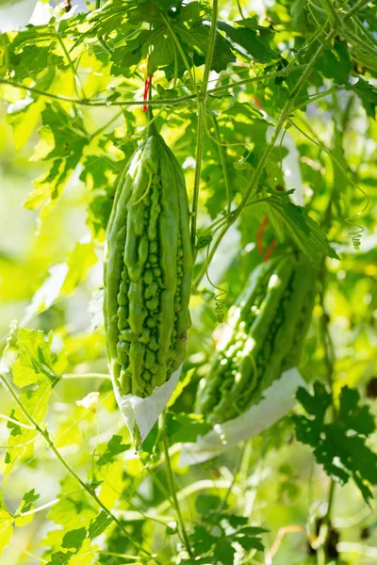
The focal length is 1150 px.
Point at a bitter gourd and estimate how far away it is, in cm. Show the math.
Position in the image: (147, 270)
Edges: (141, 396), (153, 127)
Apparent span = √((153 - 141)² + (396 - 127)²) = 269 px
True span ≈ 19.9 cm
Distance = focal length · true span / apparent span = 1150 · 19.9 / 269 = 85.1 cm
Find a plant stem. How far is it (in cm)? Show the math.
Position in the image: (270, 147)
Edges: (196, 281), (334, 30)
Apparent span = √((334 - 196)² + (281 - 30)²) = 286 px
True span ≈ 22.9 cm
Distance = focal length · true span / apparent span = 1150 · 22.9 / 286 = 92.1 cm
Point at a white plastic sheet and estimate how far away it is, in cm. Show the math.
Position in the image: (246, 421)
Edges: (180, 466), (303, 380)
Apparent span = √((303 - 180)² + (466 - 380)²) = 150 px
True span ≈ 14.6 cm
Distance = focal length · true span / apparent span = 1150 · 14.6 / 150 = 111.9 cm
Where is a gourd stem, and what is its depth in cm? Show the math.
Position in the image: (172, 483)
Edges: (161, 413), (191, 556)
Apparent span = √((191 - 161)² + (556 - 413)²) = 146 px
True span ≈ 12.6 cm
Distance = focal length · true span / apparent span = 1150 · 12.6 / 146 = 99.2 cm
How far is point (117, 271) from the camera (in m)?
0.854
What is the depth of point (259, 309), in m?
1.137
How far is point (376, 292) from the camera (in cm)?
141.3
